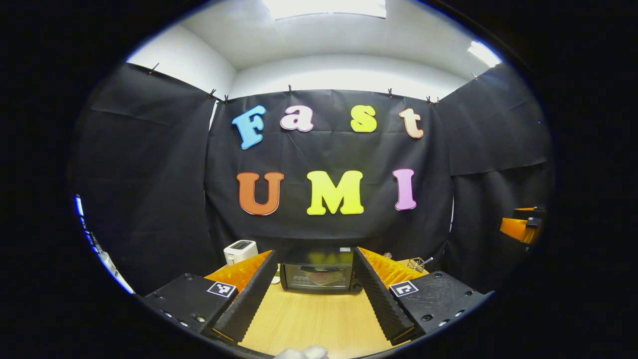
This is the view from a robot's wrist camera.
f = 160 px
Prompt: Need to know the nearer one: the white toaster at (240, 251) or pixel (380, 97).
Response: the white toaster at (240, 251)

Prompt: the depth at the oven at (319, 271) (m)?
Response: 0.481 metres

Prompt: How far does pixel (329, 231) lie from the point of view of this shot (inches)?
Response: 33.8 inches

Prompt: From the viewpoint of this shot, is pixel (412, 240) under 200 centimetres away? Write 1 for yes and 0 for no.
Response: 1

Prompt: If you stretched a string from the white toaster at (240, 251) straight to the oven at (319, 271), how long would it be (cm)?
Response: 39.3 centimetres

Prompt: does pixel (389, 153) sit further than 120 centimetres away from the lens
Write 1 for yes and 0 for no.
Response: 0

